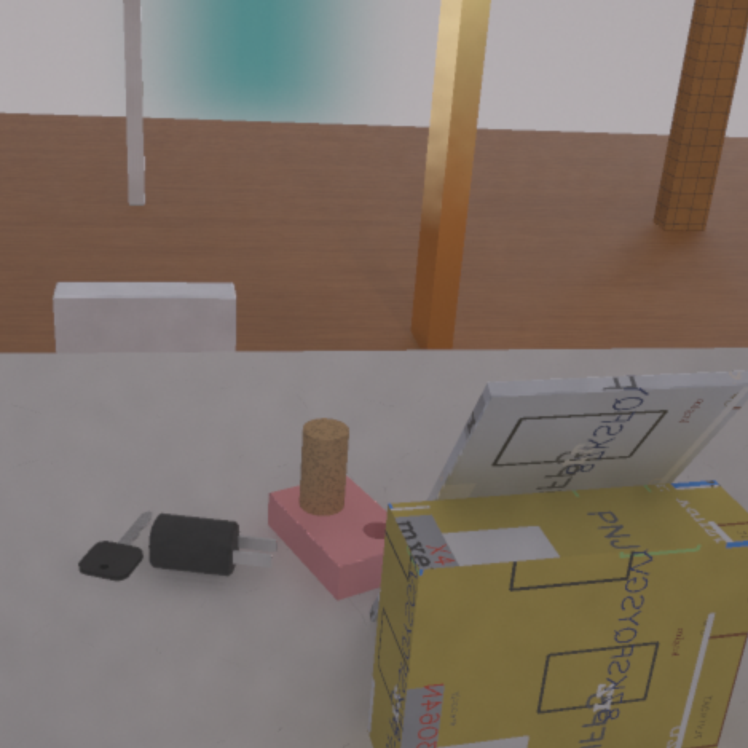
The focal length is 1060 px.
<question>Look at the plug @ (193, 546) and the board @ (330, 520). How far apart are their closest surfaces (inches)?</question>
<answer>0.5 inches.</answer>
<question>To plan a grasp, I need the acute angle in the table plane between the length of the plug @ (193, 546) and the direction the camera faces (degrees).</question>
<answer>87°.</answer>
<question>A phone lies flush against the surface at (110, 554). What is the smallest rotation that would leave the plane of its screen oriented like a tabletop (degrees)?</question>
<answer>0°.</answer>
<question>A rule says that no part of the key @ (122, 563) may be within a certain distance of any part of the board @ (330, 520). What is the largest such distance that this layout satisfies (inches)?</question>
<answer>2.3 inches.</answer>
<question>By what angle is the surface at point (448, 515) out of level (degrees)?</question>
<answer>0°.</answer>
